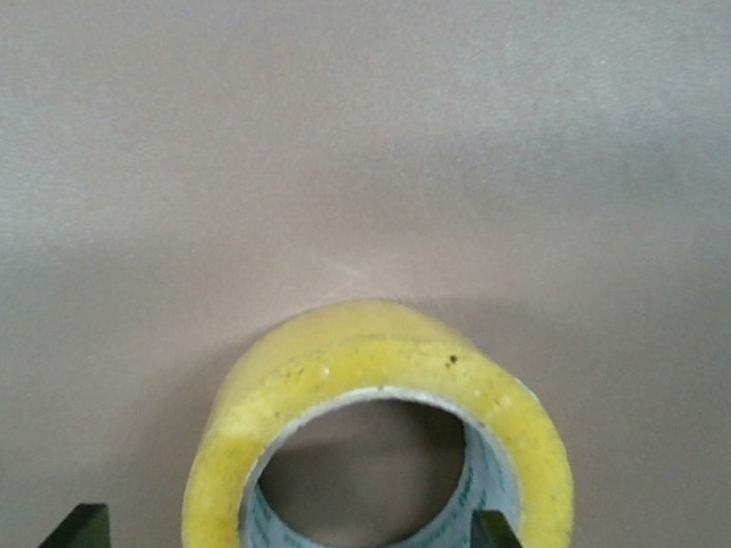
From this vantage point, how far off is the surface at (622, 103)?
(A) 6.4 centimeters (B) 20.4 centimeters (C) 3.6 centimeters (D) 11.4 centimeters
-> B
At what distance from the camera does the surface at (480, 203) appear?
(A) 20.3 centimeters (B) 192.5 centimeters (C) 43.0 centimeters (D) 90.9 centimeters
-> A
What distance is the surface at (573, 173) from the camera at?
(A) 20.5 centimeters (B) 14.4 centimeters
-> A
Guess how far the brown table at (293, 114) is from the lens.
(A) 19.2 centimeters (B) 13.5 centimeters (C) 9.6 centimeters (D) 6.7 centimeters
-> A
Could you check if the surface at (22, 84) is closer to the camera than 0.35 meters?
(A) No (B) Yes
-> B
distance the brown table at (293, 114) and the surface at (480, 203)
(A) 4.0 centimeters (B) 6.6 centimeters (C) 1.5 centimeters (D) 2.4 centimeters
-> B
